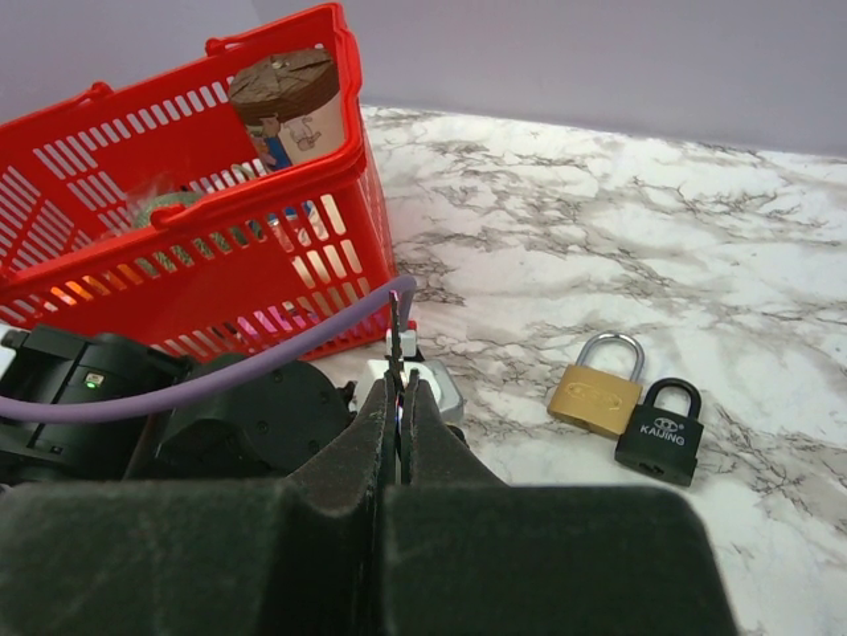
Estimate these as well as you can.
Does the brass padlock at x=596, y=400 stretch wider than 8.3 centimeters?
no

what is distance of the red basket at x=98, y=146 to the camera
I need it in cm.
It's 61.5 centimeters away.

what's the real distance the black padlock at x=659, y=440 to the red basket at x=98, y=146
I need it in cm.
~68.1 centimeters

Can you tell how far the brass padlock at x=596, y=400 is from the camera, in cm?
Estimated at 44.1 centimeters.

